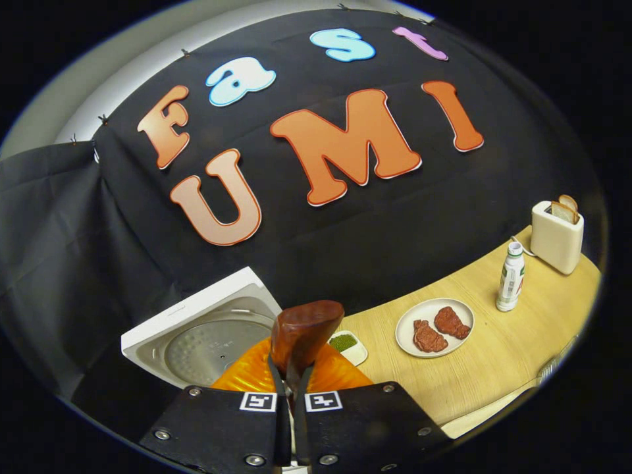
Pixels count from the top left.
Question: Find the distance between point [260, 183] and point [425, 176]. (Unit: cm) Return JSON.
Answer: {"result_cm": 51.1}

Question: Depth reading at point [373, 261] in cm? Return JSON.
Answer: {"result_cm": 68.0}

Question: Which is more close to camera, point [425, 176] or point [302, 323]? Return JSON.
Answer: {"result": "point [302, 323]"}

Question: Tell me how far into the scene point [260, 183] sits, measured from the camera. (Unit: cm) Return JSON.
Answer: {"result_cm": 61.1}

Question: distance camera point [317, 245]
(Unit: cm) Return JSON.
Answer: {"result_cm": 67.7}

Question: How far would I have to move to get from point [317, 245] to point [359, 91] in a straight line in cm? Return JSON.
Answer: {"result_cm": 57.8}

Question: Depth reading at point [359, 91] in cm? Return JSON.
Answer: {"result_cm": 48.0}

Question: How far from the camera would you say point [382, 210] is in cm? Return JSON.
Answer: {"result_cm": 61.6}

